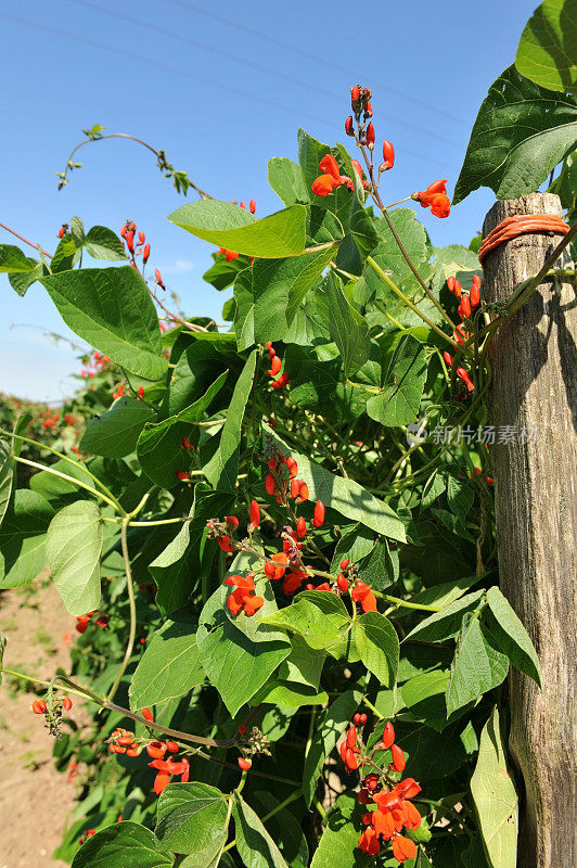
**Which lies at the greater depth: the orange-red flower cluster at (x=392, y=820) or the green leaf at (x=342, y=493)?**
The green leaf.

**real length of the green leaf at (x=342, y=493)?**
13.4 centimeters.

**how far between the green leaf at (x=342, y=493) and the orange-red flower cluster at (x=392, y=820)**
22.7 centimeters.

